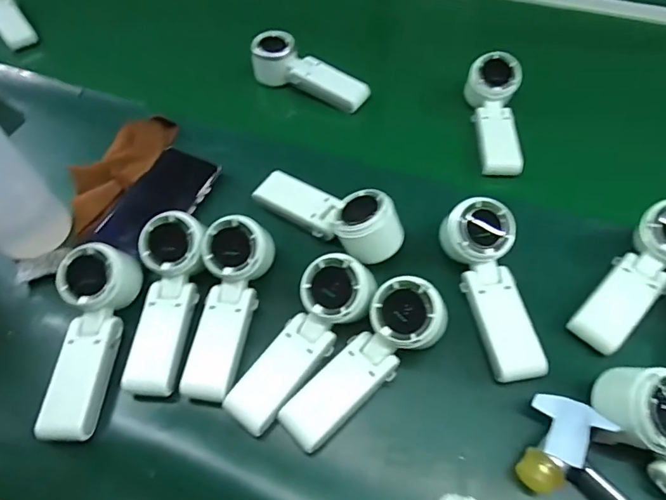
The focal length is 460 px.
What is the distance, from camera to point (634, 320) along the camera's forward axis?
40.0cm

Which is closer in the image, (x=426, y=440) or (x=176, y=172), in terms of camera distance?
(x=426, y=440)

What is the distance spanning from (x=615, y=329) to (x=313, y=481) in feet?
0.932

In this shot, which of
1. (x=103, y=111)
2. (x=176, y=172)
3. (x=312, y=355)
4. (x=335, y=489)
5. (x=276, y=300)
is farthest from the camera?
(x=103, y=111)

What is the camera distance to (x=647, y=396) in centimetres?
32.5

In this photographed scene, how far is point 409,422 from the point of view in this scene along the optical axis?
0.386 metres

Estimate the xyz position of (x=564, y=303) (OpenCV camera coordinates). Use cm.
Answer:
(21.5, 5.0, 43.1)

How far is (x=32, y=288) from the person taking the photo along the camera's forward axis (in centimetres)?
46.6

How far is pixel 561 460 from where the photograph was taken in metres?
0.334

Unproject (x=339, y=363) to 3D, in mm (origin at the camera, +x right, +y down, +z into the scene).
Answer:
(5, 95, 388)

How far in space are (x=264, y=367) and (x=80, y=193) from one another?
1.004ft

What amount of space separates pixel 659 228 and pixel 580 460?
0.224 metres

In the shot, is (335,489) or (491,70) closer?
(335,489)

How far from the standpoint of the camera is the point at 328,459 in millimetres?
372

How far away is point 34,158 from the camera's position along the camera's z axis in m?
0.607

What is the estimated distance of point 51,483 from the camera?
36.9cm

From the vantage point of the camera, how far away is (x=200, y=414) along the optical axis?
1.292 feet

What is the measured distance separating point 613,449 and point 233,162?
45.5 centimetres

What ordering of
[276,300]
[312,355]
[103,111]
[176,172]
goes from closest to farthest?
[312,355] → [276,300] → [176,172] → [103,111]

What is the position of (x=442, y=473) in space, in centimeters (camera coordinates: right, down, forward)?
(8.5, 17.4, 36.1)

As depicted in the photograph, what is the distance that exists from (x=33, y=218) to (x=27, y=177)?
1.72 inches

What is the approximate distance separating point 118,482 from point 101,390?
0.075 metres

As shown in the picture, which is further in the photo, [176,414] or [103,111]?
[103,111]
